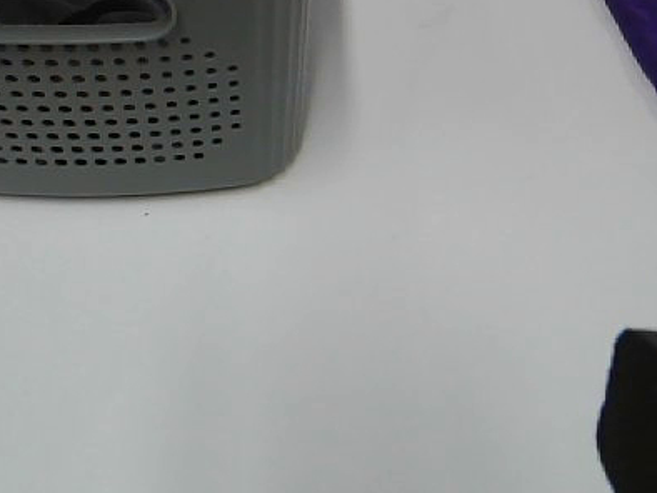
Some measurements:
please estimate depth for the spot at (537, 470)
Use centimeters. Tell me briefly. From where the picture was taken, the spot at (537, 470) is about 36.7 cm away.
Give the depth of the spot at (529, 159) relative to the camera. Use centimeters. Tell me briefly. From where the picture was taken, the spot at (529, 159) is about 46.5 cm away.
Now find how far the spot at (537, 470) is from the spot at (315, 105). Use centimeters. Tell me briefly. Measured in 3D, the distance from the spot at (315, 105) to the spot at (537, 470) is 23.7 cm.
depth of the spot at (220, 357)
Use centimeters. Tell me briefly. The depth of the spot at (220, 357) is 39.7 cm.
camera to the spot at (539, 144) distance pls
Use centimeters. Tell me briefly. Looking through the camera, the spot at (539, 144) is about 47.0 cm away.
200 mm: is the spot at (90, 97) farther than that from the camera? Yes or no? yes
